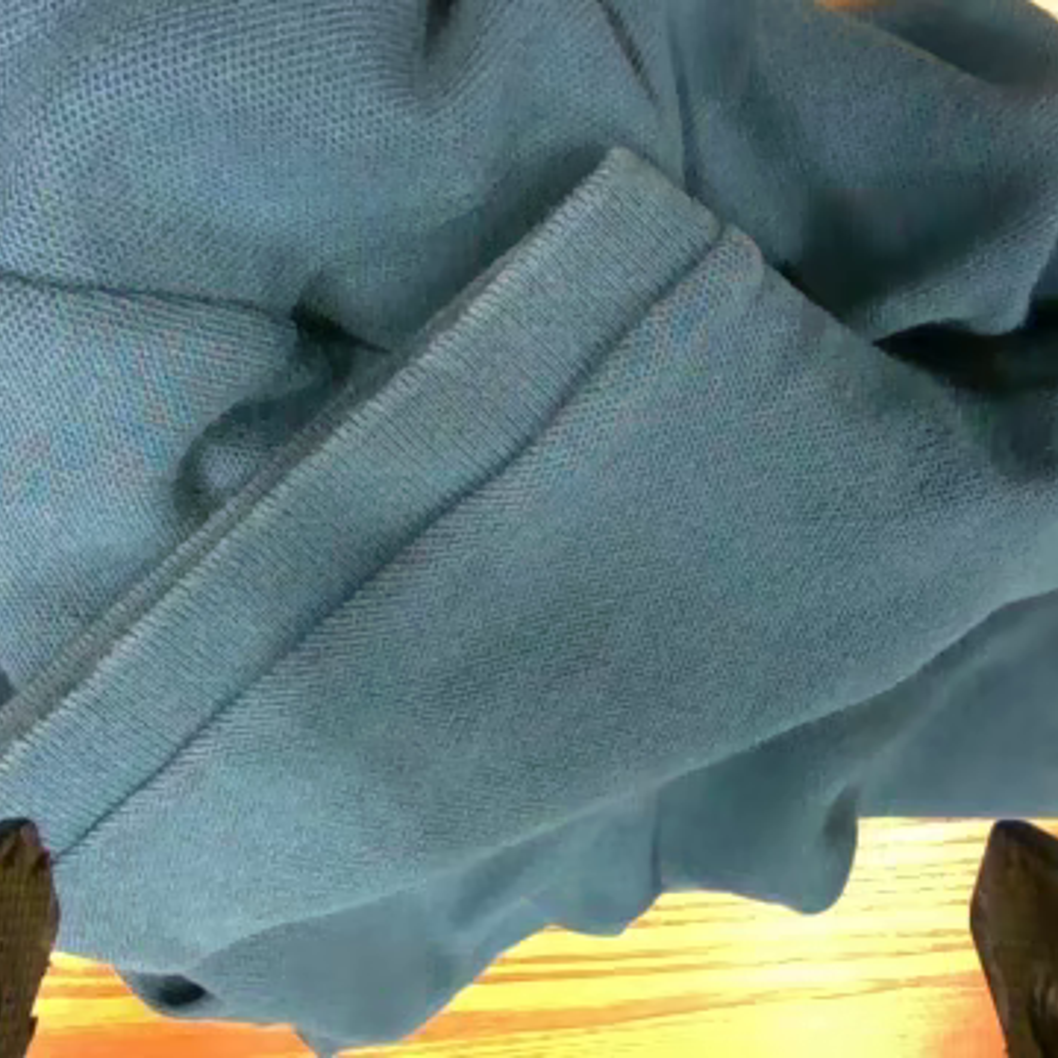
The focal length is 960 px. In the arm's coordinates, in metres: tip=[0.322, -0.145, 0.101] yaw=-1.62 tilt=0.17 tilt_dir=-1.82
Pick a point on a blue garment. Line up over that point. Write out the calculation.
Blue garment: at (633, 430)
Where the gripper would land: (445, 535)
Gap right in the picture ≈ 0.032 m
Gap up in the picture ≈ 0.015 m
Picture right, in the arm's axes = (cos(yaw), sin(yaw)) = (cos(-1.62), sin(-1.62)) = (-0.049, -0.999)
Picture up, in the arm's axes = (-sin(yaw), cos(yaw)) = (0.999, -0.049)
Move = gap right × picture right + gap up × picture up = 0.032 × (-0.049, -0.999) + 0.015 × (0.999, -0.049) = (0.013, -0.033) m
Target = tip + move = (0.322, -0.145) + (0.013, -0.033) = (0.335, -0.178) m
Length of the move = √(0.013² + (-0.033)²) = 0.035 m
Lined up before moving (within 0.02 m)? 0.035 ≥ 0.02, so no
